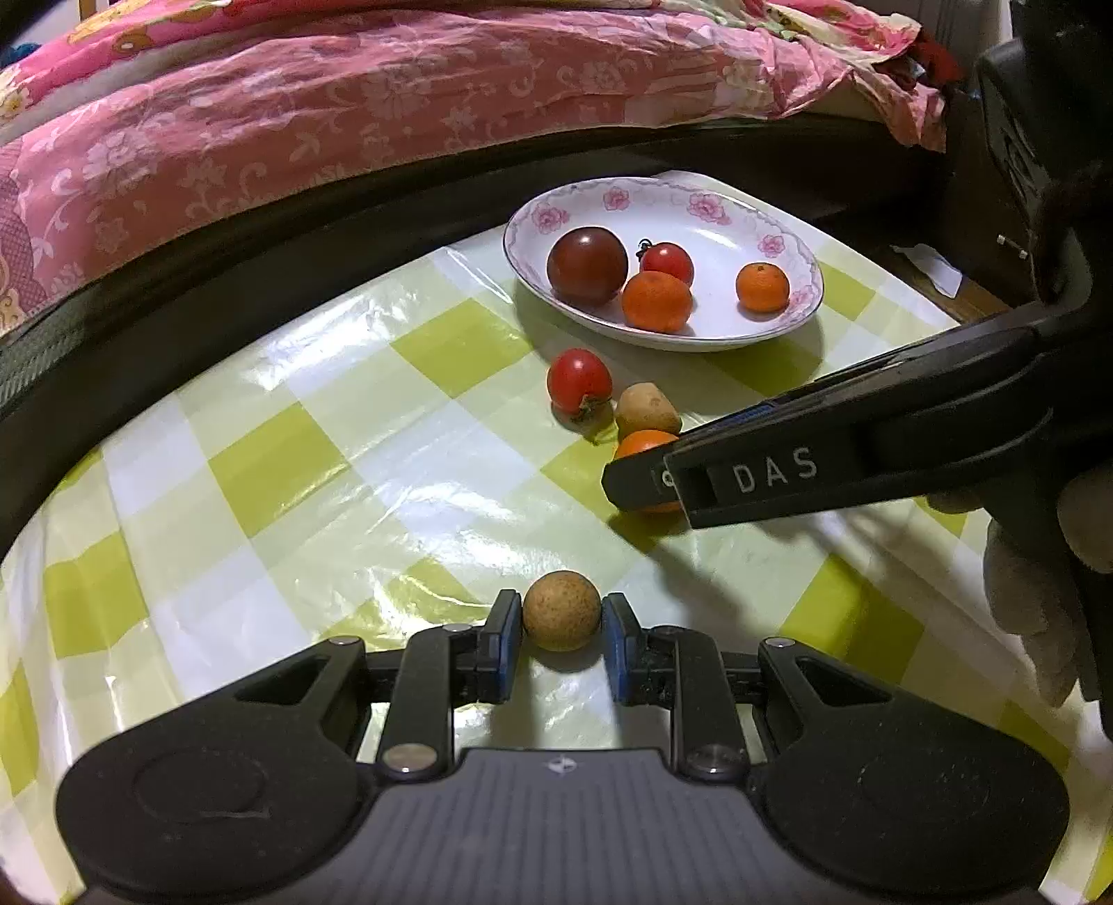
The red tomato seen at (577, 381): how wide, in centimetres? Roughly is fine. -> 3 cm
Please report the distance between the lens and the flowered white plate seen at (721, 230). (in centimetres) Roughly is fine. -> 31 cm
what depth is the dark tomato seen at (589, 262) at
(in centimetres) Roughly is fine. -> 24 cm
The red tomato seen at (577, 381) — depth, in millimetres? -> 218 mm
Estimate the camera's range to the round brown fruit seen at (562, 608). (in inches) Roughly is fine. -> 6 in
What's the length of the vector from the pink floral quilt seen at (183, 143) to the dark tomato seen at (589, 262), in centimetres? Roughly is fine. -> 23 cm
